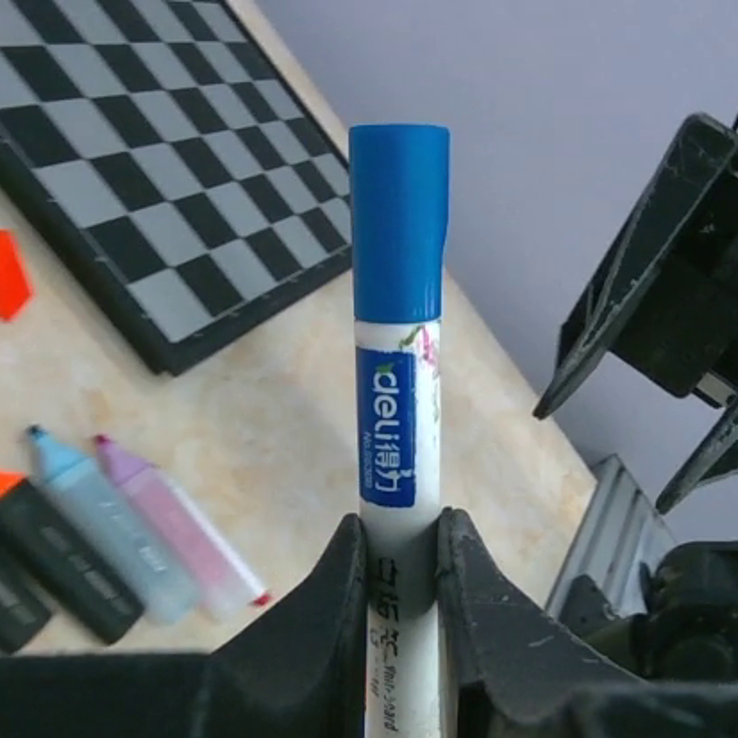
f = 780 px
The estimated length of the small blue pen cap at (399,152) is 3.1 cm.
The breadth of the small blue pen cap at (399,152) is about 1.6 cm.
The depth of the chessboard is 45.0 cm.
The distance separating the small blue pen cap at (399,152) and the chessboard at (120,106) is roughly 39.9 cm.
